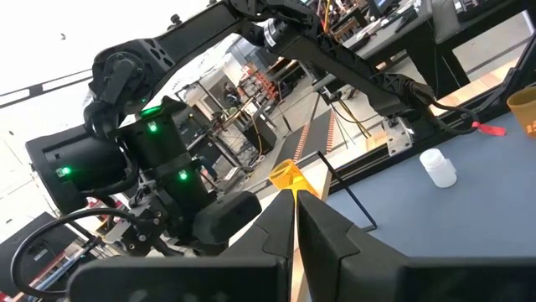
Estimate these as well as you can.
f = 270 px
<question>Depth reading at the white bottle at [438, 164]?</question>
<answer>Looks like 423 millimetres.</answer>
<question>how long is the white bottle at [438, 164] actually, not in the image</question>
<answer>I'd guess 68 millimetres.</answer>
